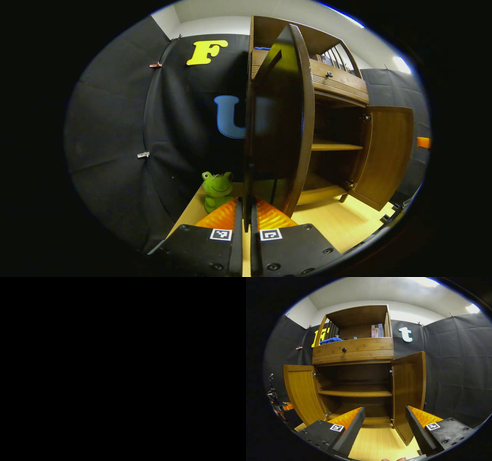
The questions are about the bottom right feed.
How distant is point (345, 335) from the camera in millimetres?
490

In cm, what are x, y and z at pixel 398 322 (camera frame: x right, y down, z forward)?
(27.4, -54.6, 66.9)

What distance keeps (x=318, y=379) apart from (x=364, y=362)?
0.273 m

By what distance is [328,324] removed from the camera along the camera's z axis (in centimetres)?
41.6

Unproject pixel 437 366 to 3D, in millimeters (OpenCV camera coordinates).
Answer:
(602, -30, 542)

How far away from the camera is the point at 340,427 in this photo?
0.066 meters

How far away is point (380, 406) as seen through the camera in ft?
1.748

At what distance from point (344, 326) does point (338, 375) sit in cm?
39.2

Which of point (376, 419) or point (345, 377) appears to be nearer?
point (376, 419)

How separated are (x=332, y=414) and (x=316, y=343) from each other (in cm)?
46.1

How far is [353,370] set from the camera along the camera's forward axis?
0.564 m

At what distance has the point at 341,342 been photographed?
0.984 feet

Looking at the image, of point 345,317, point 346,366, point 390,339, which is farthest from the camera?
point 346,366

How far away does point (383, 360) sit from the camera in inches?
11.81

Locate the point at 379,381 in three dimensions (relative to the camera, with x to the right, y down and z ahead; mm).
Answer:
(73, 99, 562)

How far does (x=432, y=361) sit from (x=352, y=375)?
72.5cm

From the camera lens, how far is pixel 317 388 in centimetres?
35.3

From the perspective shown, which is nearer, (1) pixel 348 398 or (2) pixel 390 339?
(2) pixel 390 339

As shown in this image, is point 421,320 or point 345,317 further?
point 421,320

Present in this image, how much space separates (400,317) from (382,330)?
1.865 feet

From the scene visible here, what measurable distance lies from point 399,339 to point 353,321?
0.443m

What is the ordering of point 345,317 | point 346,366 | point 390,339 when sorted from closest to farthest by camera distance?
point 390,339, point 345,317, point 346,366

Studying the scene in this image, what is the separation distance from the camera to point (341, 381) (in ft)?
1.884
